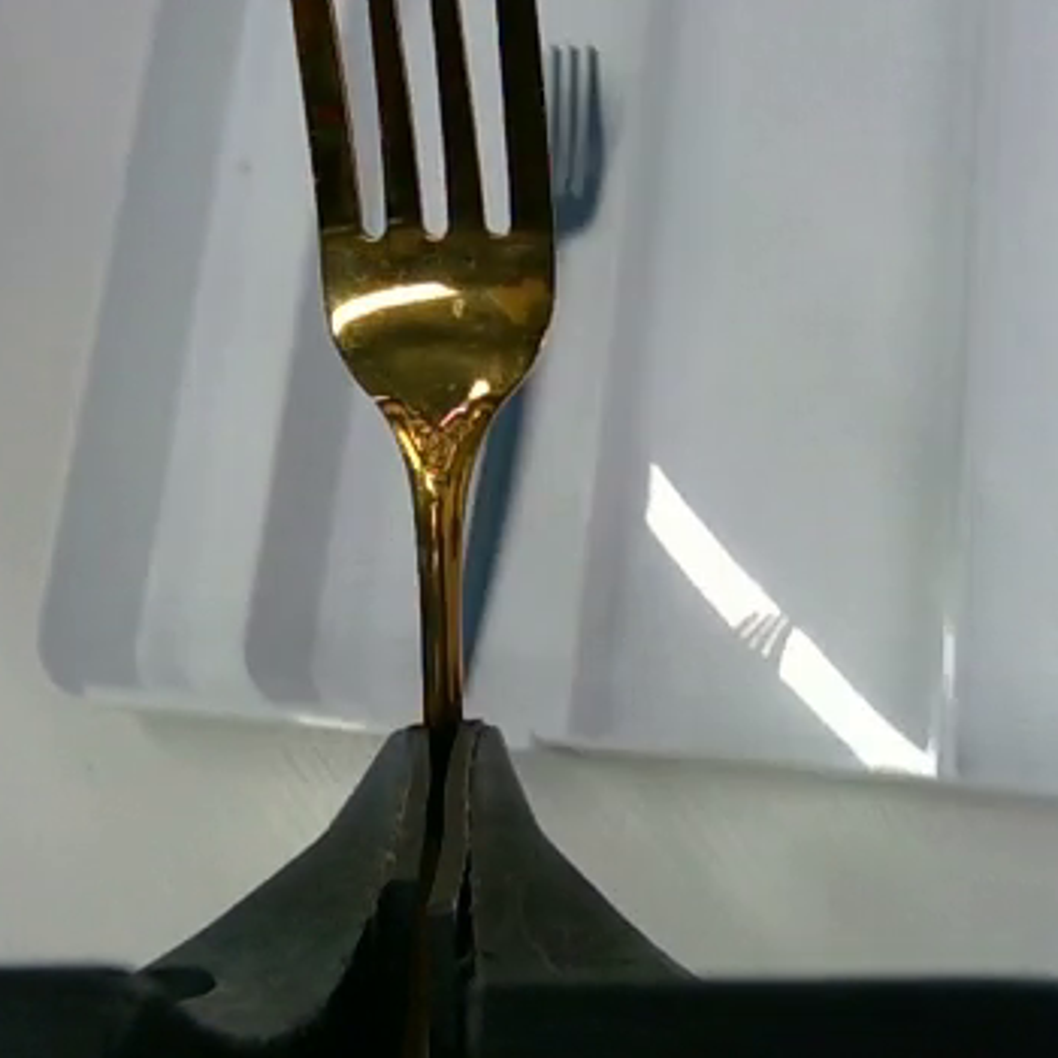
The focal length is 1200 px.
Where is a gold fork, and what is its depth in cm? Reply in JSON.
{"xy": [436, 318], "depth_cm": 13.2}
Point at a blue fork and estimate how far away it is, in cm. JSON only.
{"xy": [578, 128], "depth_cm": 32.0}
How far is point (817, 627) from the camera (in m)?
0.28
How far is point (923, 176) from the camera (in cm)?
29.3
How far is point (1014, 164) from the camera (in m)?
0.29
